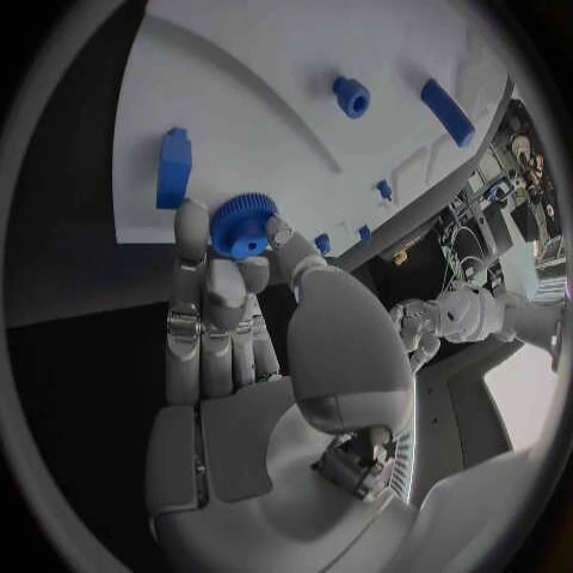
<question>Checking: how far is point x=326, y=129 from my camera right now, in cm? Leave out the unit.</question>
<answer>7.7</answer>
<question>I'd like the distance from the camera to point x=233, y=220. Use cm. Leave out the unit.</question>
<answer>11.1</answer>
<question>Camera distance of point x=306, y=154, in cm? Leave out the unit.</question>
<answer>9.6</answer>
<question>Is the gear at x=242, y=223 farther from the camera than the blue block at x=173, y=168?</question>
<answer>yes</answer>
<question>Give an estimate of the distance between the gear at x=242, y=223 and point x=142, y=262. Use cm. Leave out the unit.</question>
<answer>10.2</answer>
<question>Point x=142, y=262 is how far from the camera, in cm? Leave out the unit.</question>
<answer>11.6</answer>
